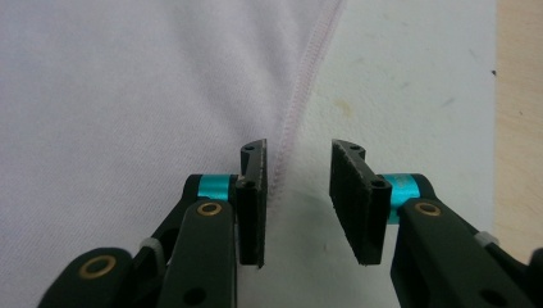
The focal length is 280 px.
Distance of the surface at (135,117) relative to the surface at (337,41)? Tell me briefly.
I'd say 112 mm.
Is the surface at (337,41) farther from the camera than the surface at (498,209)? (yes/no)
yes
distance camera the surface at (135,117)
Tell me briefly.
Around 125 mm.
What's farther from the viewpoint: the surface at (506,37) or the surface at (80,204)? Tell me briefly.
The surface at (506,37) sits farther back.
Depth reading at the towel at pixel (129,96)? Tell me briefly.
It's 130 mm away.
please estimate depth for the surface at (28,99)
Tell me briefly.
About 127 mm.
